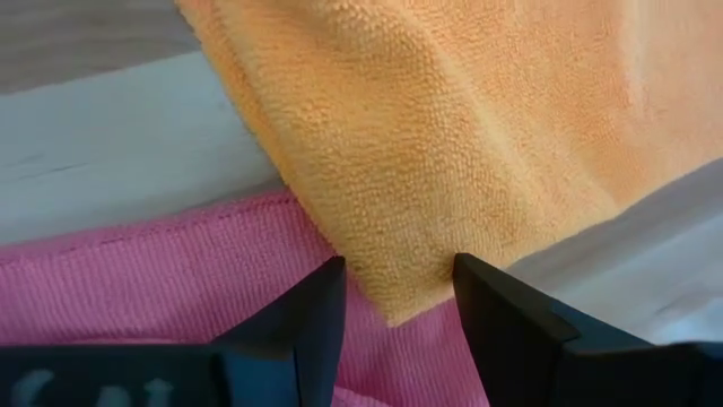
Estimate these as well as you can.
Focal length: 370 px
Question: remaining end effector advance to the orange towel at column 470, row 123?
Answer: about 2.7 centimeters

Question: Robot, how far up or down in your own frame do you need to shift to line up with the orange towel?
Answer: 4.0 centimeters up

